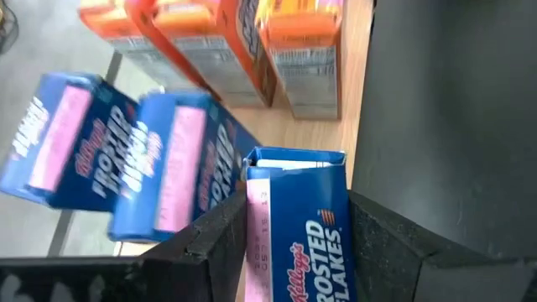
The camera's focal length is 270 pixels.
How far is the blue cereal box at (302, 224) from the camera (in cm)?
9.2
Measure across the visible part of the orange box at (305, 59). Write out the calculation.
True span ≈ 3.8 cm
Opposite edges: (270, 59), (341, 59)
Span in pixels = 341 - 270 = 71 px
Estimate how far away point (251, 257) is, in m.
0.09
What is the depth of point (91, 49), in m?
1.64
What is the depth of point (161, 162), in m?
0.12
